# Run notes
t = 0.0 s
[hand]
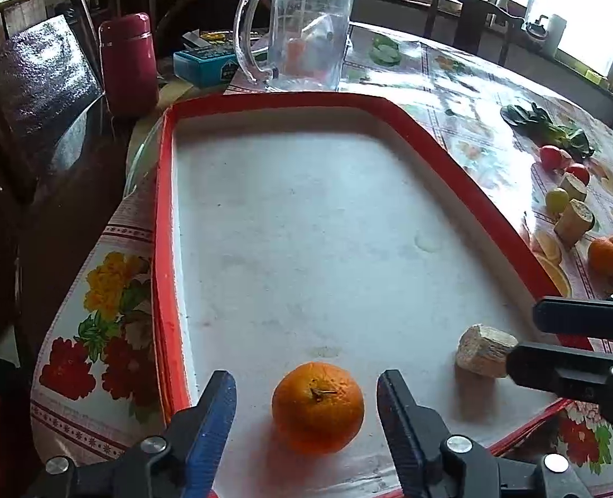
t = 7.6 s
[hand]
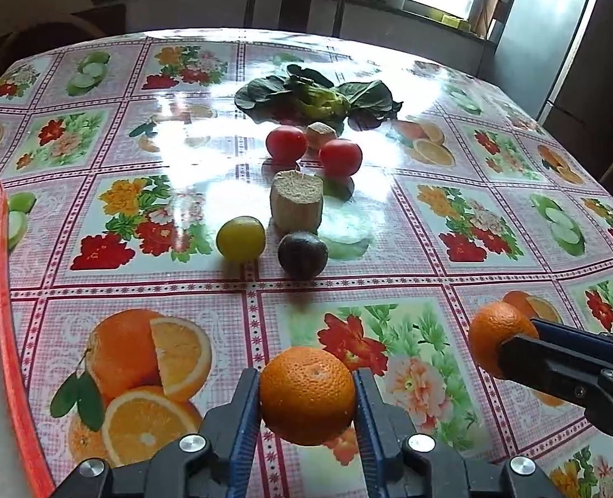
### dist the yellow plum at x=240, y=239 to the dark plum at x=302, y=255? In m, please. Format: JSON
{"answer_m": 0.034}

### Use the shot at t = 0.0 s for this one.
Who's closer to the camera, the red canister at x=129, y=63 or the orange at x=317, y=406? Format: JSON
{"answer": "orange"}

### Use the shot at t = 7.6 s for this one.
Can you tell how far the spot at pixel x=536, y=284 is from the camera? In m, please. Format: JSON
{"answer_m": 0.231}

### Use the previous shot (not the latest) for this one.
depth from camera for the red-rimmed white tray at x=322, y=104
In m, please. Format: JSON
{"answer_m": 0.304}

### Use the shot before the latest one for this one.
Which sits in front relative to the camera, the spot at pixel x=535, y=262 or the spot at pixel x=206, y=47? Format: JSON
{"answer": "spot at pixel x=535, y=262"}

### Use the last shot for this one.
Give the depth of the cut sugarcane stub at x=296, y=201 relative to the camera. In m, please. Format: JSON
{"answer_m": 0.200}

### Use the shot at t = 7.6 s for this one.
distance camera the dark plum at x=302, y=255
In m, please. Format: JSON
{"answer_m": 0.183}

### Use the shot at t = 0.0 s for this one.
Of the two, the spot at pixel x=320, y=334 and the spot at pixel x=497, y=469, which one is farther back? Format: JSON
{"answer": "spot at pixel x=320, y=334"}

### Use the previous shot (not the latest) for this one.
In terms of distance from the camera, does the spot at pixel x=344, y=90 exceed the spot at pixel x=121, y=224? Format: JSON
{"answer": true}

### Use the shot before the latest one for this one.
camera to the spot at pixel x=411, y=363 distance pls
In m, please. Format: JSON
{"answer_m": 0.155}

